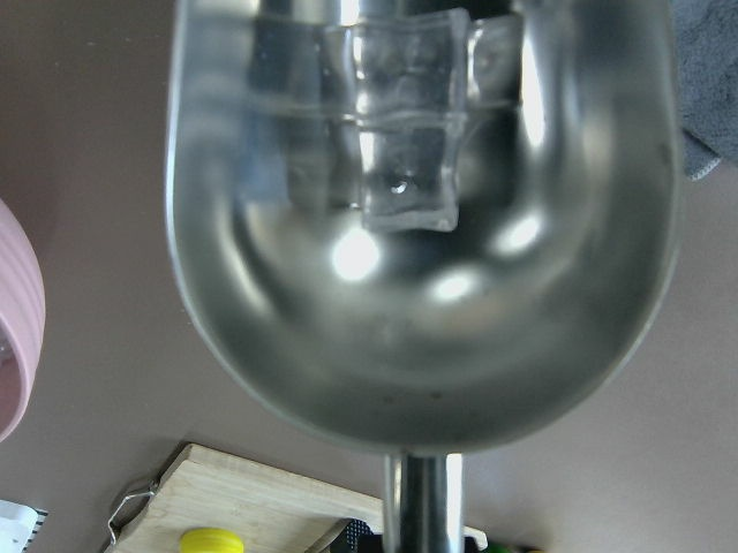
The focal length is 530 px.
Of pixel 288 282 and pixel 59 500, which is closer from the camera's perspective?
pixel 288 282

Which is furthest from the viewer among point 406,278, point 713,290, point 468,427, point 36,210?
point 713,290

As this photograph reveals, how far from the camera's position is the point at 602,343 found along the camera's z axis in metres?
0.179

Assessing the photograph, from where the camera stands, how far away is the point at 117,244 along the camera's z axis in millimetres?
317

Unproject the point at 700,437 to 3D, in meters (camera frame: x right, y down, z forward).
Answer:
(0.295, 0.145, 0.475)

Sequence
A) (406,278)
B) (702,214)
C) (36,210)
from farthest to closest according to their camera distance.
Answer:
(702,214) → (36,210) → (406,278)

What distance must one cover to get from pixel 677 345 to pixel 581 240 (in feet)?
0.895

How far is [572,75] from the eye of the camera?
0.190 metres

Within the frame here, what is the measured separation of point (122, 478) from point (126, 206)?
0.284 meters

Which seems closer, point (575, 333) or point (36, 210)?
point (575, 333)

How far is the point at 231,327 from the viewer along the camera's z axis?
162 mm

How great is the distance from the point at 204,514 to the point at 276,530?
0.230 ft

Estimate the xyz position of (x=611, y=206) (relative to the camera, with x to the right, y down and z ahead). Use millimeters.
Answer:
(88, -25, 194)

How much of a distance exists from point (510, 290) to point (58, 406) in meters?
0.380

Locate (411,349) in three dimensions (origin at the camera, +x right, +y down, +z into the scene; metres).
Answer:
(0.011, 0.021, 0.149)

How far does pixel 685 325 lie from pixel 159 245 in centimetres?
36.4

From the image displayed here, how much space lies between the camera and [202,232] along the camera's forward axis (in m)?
0.176

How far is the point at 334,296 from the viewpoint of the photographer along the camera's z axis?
16.0 centimetres

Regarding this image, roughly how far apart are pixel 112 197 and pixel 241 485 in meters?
0.274

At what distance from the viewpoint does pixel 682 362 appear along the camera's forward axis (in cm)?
41.1

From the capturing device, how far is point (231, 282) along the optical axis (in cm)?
16.8

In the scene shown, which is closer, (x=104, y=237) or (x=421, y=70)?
(x=421, y=70)

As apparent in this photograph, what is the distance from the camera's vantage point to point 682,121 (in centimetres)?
26.9
